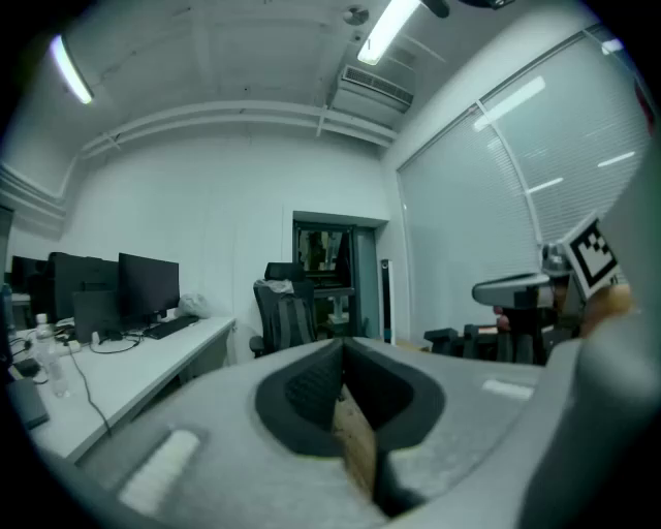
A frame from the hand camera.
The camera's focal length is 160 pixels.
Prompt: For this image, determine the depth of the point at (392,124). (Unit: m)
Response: About 1.760 metres from the camera.

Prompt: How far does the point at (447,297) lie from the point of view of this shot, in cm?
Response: Estimated at 130.4 centimetres.

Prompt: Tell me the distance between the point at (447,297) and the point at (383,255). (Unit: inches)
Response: 43.8 inches or so.

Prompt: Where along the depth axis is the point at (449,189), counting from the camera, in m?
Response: Looks like 1.209 metres.

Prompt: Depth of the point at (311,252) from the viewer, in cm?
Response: 251.4 centimetres from the camera.

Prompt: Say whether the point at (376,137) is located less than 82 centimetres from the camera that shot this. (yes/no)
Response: No

